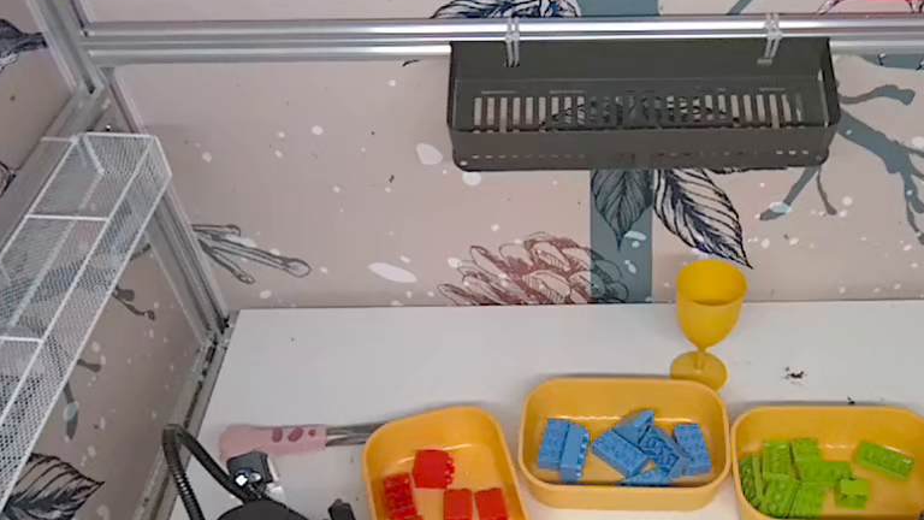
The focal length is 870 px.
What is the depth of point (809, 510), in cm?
102.5
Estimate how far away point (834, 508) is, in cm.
103.3
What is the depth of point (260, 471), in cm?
78.2
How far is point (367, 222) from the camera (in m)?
1.19
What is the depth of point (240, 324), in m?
1.26
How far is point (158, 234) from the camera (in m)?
1.16
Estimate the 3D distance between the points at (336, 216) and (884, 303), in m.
0.78
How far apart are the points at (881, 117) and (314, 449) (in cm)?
80.6
